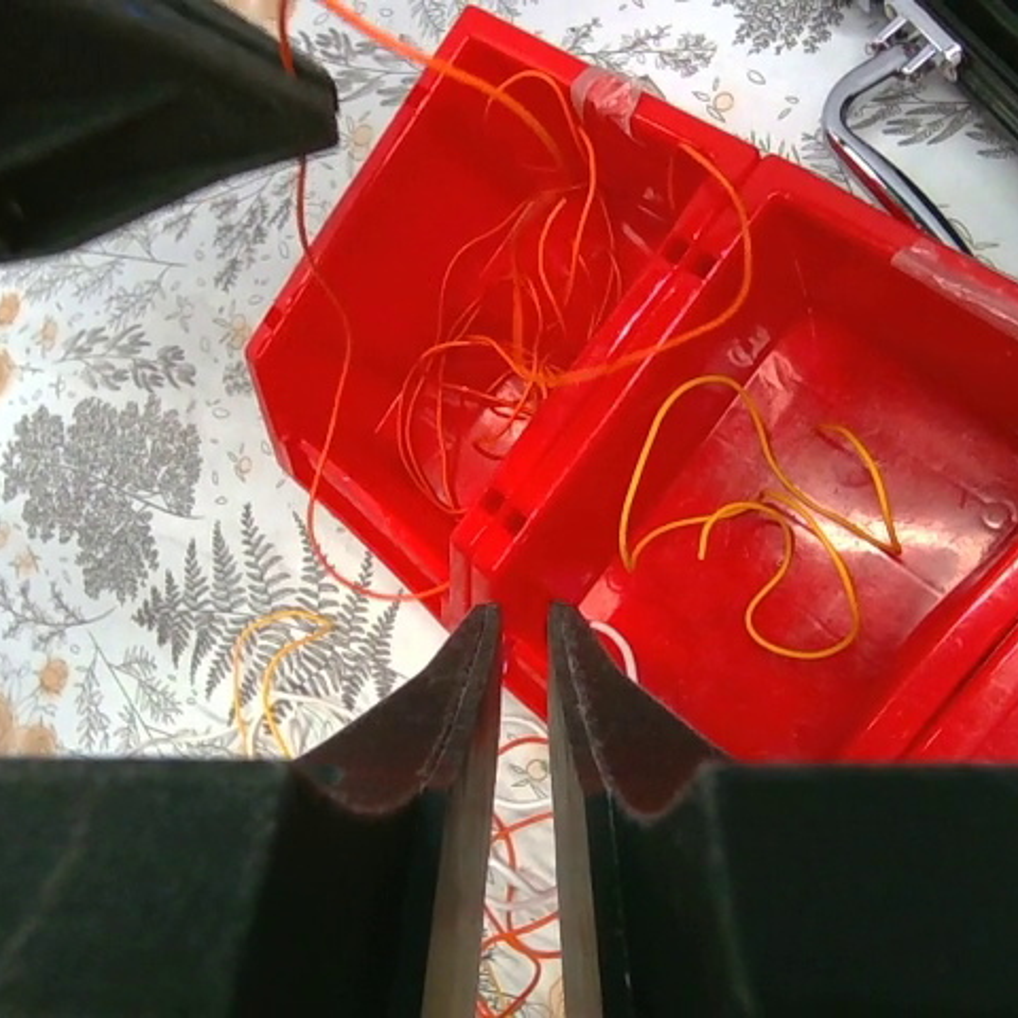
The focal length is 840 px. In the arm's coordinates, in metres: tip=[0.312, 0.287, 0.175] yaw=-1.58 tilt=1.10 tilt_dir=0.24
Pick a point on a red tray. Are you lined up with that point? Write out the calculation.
Red tray: pixel (1008, 414)
Going straight down, the gripper lands at: (720, 644)
Error right in the image ≈ 0.091 m
Error up in the image ≈ 0.065 m
Image right, in the arm's axes = (cos(yaw), sin(yaw)) = (cos(-1.58), sin(-1.58)) = (-0.009, -1.000)
Image up, in the arm's axes = (-sin(yaw), cos(yaw)) = (1.000, -0.009)
Move = error right * image right + error up * image up = 0.091 * (-0.009, -1.000) + 0.065 * (1.000, -0.009) = (0.064, -0.092) m
Target = tip + move = (0.312, 0.287) + (0.064, -0.092) = (0.376, 0.195) m
Length of the move = sqrt(0.064^2 + (-0.092)^2) = 0.112 m
Lined up (within 0.02 m)? 0.112 >= 0.02, so no
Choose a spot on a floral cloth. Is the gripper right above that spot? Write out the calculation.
Floral cloth: pixel (75, 507)
Going straight down, the gripper lands at: (720, 644)
Error right in the image ≈ -0.339 m
Error up in the image ≈ 0.072 m
Image right, in the arm's axes = (cos(yaw), sin(yaw)) = (cos(-1.58), sin(-1.58)) = (-0.009, -1.000)
Image up, in the arm's axes = (-sin(yaw), cos(yaw)) = (1.000, -0.009)
Move = error right * image right + error up * image up = -0.339 * (-0.009, -1.000) + 0.072 * (1.000, -0.009) = (0.075, 0.338) m
Target = tip + move = (0.312, 0.287) + (0.075, 0.338) = (0.387, 0.625) m
Length of the move = sqrt(0.075^2 + 0.338^2) = 0.346 m
Lined up (within 0.02 m)? 0.346 >= 0.02, so no
